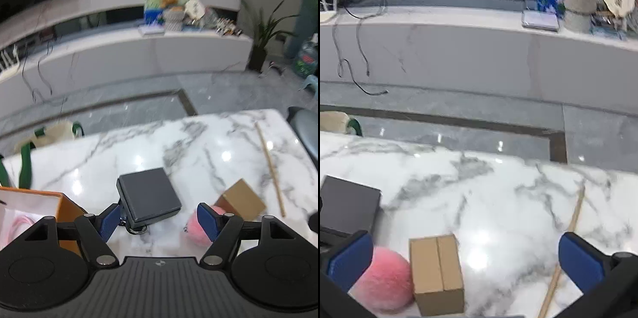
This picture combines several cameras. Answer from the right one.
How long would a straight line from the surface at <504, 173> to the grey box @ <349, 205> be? 20.8cm
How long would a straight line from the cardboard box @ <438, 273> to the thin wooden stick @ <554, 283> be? 13.0cm
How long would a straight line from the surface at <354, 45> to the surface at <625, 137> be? 120.7cm
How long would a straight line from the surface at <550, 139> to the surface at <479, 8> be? 69.7cm
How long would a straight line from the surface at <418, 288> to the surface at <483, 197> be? 17.6cm
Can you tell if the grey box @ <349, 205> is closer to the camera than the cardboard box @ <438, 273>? no
